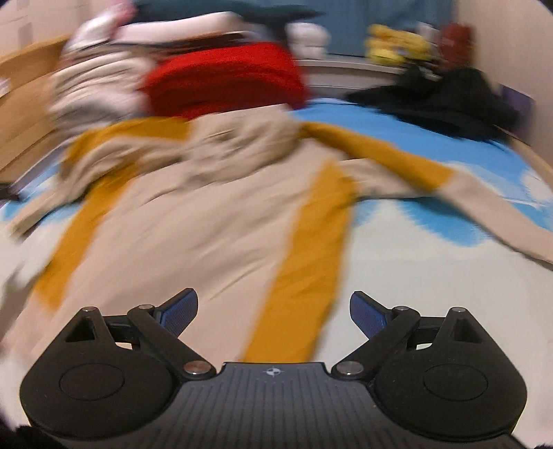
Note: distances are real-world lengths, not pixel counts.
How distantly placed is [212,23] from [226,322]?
0.93 meters

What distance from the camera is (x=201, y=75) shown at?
70.1cm

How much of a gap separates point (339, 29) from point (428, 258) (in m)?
1.86

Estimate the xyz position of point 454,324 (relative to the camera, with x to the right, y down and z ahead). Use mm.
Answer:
(63, 33, 69)

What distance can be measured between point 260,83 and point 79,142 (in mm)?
561

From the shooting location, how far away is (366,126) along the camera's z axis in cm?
68.8

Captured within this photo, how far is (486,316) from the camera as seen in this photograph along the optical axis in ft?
0.76

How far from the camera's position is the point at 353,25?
136.5 centimetres

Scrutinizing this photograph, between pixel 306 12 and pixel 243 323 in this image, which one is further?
pixel 306 12

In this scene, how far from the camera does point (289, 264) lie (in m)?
0.30

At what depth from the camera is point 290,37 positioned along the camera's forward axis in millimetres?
799

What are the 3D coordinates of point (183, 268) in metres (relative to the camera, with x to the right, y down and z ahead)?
(-0.105, 0.045, 0.292)

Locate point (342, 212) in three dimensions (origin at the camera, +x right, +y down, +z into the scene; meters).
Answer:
(0.104, -0.025, 0.373)

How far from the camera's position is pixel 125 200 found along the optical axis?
1.463 feet

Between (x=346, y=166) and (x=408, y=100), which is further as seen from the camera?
(x=408, y=100)

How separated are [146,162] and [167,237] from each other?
320 millimetres

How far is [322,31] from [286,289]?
54.04 inches

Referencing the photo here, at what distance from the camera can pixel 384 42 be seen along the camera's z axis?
1.03 metres

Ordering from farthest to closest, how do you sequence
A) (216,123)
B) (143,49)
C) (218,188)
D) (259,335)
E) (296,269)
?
(143,49), (216,123), (218,188), (296,269), (259,335)

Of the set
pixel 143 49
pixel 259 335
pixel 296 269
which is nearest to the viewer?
pixel 259 335

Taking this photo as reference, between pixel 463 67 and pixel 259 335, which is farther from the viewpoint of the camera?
pixel 463 67

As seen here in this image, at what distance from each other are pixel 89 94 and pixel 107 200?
665mm

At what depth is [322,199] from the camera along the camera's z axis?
0.38m
